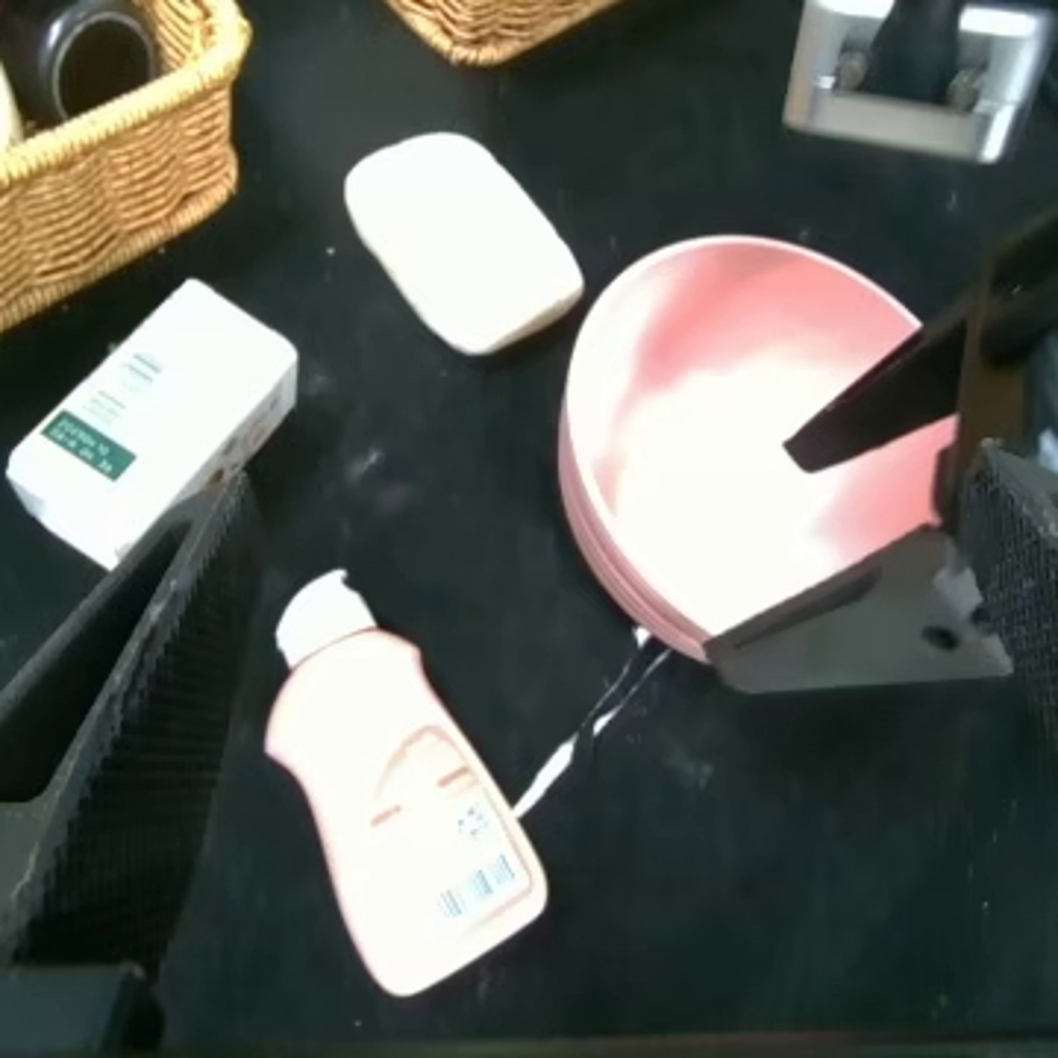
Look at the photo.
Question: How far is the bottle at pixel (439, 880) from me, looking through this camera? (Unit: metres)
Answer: 0.252

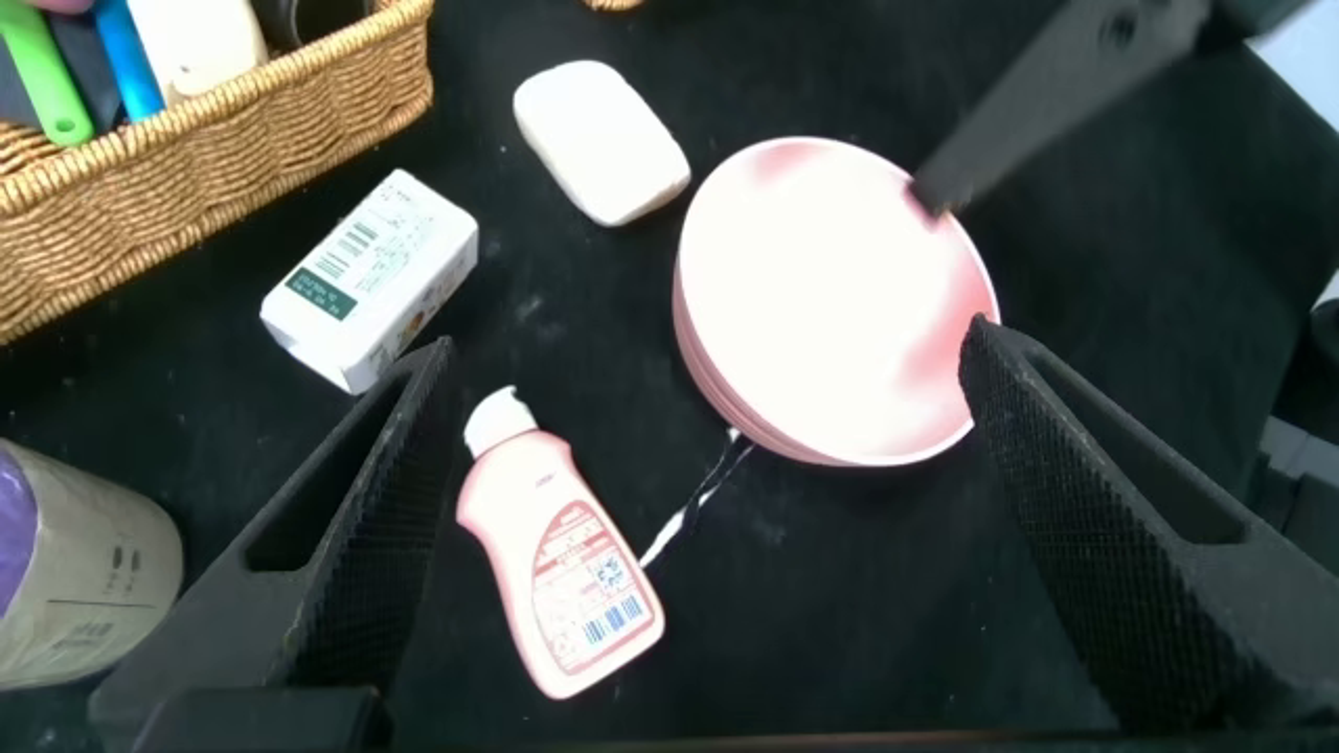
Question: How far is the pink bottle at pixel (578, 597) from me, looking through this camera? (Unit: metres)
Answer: 0.245

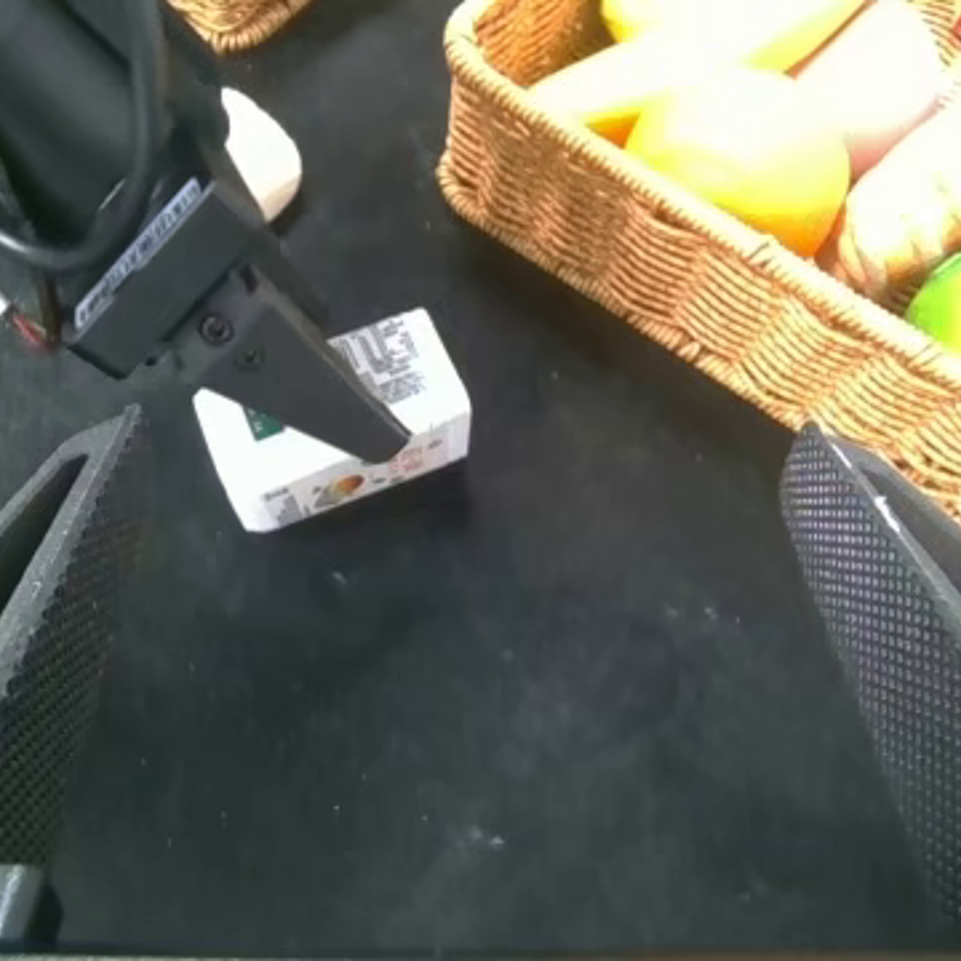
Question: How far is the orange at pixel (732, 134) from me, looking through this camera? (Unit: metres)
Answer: 0.274

